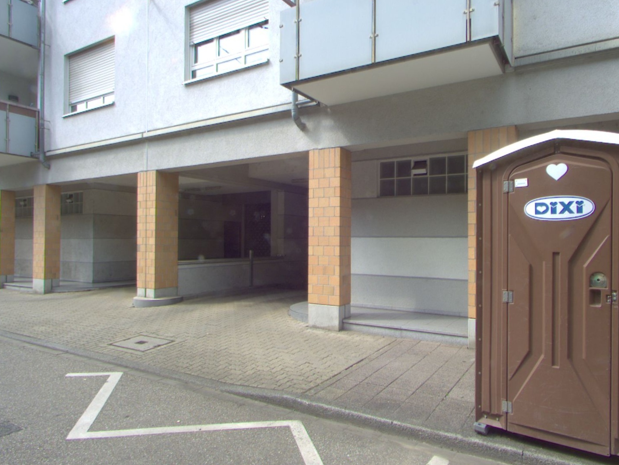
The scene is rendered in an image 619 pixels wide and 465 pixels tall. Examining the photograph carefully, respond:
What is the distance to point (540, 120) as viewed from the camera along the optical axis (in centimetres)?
513

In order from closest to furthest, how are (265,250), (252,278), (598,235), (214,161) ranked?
(598,235) → (214,161) → (252,278) → (265,250)

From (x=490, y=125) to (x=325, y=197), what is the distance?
8.77ft

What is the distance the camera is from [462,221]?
6.92m

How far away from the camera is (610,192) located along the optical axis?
2708 millimetres

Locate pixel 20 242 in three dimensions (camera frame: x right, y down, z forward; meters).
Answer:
(-9.97, 0.32, 15.34)

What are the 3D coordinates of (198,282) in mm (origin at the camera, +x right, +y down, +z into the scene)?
(-2596, 1125, 10217)

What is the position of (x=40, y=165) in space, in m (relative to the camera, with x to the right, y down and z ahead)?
(-7.27, -1.75, 11.99)

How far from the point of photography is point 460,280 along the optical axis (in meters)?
6.92

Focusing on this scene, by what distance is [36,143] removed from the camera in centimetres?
1174

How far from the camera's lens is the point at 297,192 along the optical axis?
13.5 meters

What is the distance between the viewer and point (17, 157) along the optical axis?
11.8m

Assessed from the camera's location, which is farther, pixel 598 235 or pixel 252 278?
pixel 252 278

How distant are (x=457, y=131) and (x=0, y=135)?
36.6ft

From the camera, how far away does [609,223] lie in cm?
272

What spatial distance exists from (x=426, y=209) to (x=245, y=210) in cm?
1028

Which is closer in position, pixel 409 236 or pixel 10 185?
pixel 409 236

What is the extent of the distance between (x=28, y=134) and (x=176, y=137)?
5.38 m

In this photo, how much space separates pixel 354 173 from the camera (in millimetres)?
7647

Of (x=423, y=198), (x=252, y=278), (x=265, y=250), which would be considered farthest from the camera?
(x=265, y=250)

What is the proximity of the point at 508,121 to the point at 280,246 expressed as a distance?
340 inches

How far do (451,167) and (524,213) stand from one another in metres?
4.32

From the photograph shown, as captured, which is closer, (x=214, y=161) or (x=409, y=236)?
(x=409, y=236)
